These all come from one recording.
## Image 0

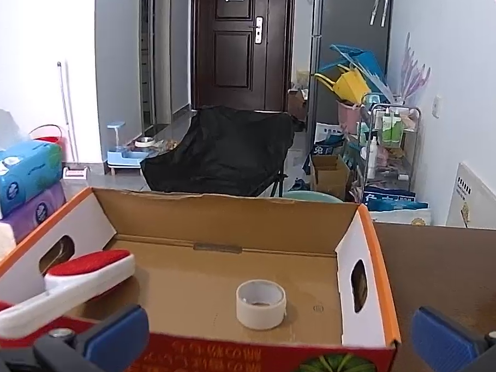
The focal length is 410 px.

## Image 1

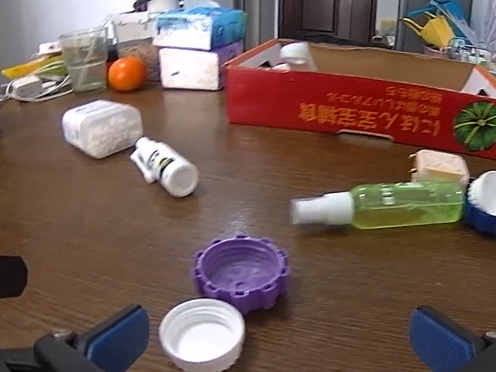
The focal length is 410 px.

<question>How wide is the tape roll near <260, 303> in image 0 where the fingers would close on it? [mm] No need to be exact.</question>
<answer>45</answer>
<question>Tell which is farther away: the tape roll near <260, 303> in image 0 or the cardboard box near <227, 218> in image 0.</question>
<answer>cardboard box</answer>
